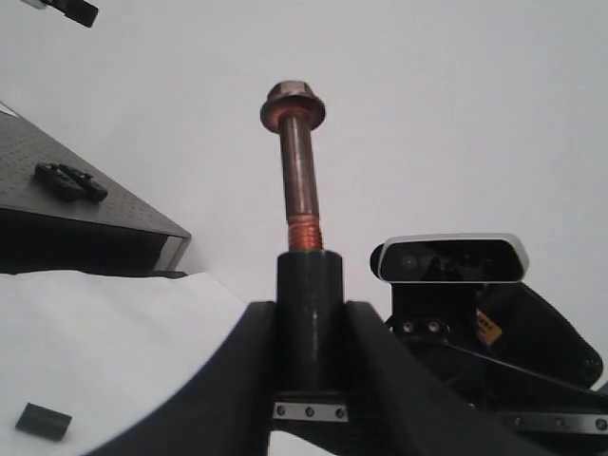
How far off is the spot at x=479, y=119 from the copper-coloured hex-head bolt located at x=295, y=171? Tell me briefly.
approx 25.8 inches

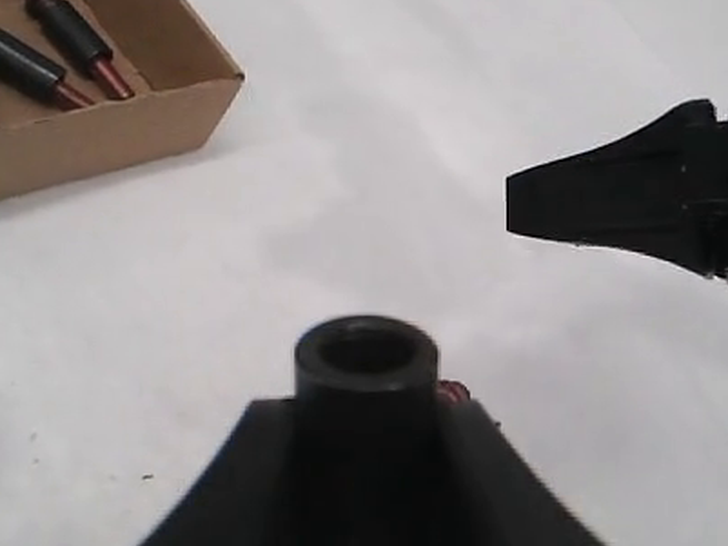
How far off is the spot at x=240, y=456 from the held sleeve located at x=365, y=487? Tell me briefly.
approx 0.6 inches

